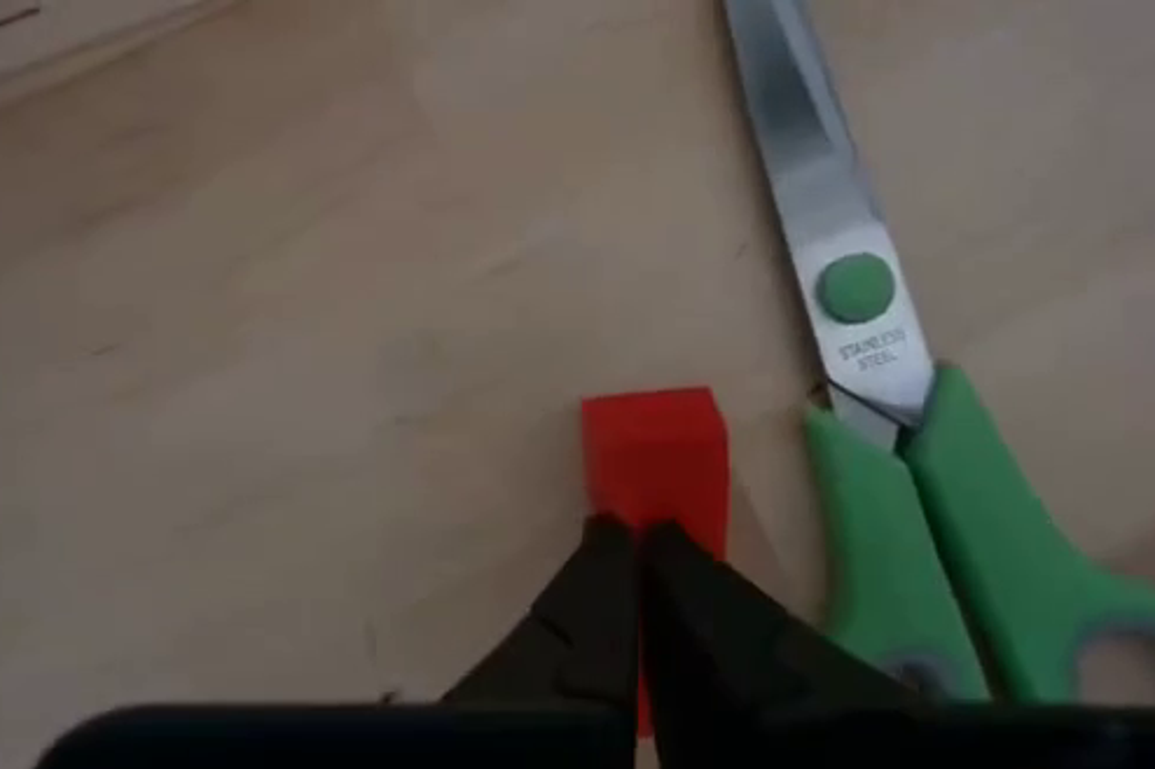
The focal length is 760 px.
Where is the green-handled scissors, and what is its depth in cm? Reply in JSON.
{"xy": [915, 492], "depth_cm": 11.0}
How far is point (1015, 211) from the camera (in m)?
0.109
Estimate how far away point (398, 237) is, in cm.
10.2
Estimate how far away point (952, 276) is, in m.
0.109
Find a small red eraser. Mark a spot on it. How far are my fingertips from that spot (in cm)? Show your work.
Where the fingertips would meet: pixel (638, 560), depth ≈ 11.0 cm
Small red eraser: pixel (653, 445), depth ≈ 9.9 cm
Ahead = object depth − fingertip depth = 9.9 − 11.0 = -1.1 cm
Right of the fingertips ≈ 0.1 cm
Down from the fingertips ≈ -1.7 cm
Distance = √(ahead² + right² + down²) = √((-1.1)² + 0.1² + (-1.7)²) = 2.0 cm
